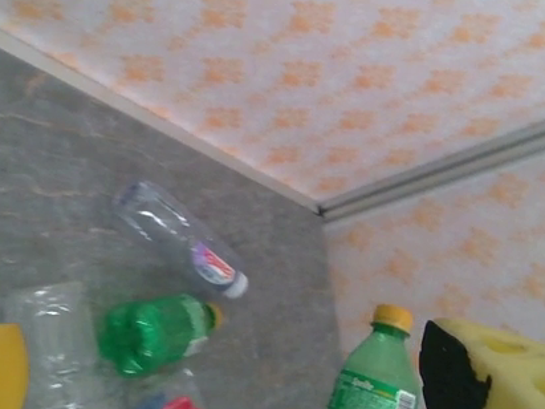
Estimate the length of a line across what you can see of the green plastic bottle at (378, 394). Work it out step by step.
Actual size: about 5.9 cm
Edges: (336, 384), (416, 403)
Size in pixels = sqrt((416 - 336)^2 + (403 - 384)^2) = 82 px
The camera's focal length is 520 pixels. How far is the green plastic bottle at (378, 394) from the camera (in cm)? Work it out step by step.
Depth = focal length * actual size / size in pixels = 520 * 5.9 / 82 = 37.4 cm
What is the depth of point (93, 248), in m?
0.502
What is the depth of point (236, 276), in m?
0.578
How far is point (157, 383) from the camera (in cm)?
47.8
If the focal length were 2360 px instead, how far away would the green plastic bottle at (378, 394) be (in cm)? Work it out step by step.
Depth = focal length * actual size / size in pixels = 2360 * 5.9 / 82 = 169.8 cm
